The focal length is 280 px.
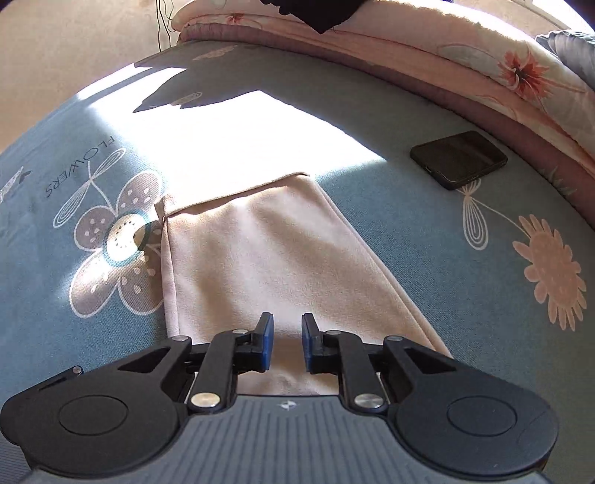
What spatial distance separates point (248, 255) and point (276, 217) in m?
0.041

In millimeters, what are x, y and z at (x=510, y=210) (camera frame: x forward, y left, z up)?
(251, -264, 55)

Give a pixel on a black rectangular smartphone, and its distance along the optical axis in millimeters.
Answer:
(459, 158), 290 millimeters

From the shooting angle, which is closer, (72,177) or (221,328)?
(221,328)

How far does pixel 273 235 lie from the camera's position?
0.223 m

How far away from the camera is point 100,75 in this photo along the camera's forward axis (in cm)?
90.7

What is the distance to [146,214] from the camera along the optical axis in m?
0.256

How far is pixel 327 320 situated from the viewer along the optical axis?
18.8cm

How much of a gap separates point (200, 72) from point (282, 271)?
495 mm

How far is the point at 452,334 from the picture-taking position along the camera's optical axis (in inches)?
7.27

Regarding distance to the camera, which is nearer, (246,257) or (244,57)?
(246,257)

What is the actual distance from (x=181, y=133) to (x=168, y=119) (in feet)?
0.200

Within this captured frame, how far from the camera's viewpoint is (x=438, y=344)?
0.171 metres

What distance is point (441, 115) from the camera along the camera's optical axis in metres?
0.357

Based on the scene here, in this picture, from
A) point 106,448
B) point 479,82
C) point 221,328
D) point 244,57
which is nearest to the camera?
point 106,448

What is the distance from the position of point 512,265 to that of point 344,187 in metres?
0.194

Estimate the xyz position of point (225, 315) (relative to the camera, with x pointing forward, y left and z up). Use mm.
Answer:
(191, 45, -42)

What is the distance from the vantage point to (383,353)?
8.6 cm
